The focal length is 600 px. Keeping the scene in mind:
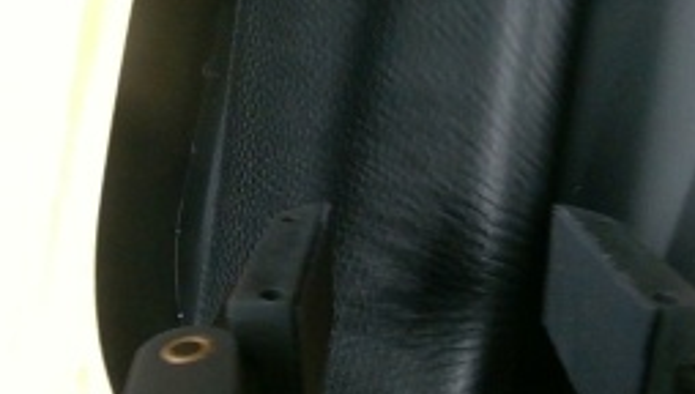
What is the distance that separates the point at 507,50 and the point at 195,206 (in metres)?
0.120

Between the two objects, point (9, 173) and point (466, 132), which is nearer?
point (466, 132)

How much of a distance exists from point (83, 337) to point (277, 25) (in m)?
0.147

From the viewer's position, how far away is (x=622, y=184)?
108 millimetres

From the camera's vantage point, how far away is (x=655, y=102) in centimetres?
12.1

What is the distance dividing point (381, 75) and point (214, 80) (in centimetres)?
7.4

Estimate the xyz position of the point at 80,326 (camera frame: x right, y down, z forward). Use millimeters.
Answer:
(-104, 51, 235)

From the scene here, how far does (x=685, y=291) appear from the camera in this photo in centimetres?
7.1

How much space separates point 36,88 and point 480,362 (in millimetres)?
220

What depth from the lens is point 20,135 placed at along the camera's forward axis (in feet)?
0.849

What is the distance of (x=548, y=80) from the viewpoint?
4.26 inches

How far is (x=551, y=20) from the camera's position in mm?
119

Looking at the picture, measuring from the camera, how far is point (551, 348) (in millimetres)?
116

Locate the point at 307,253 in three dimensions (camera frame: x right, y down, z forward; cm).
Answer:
(-0.6, 0.8, 8.6)

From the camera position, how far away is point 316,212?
0.331ft

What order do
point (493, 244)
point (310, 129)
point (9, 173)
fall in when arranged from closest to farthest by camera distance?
point (493, 244)
point (310, 129)
point (9, 173)

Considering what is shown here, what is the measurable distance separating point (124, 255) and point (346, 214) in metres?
0.078

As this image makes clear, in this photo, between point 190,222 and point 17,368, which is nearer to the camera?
point 190,222

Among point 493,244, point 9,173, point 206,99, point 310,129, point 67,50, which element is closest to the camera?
point 493,244

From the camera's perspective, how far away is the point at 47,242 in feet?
0.814

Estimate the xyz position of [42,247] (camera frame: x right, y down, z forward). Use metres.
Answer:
(-0.125, 0.021, 0.250)

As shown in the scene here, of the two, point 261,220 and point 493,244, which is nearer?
point 493,244

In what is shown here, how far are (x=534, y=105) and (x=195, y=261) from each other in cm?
12.5
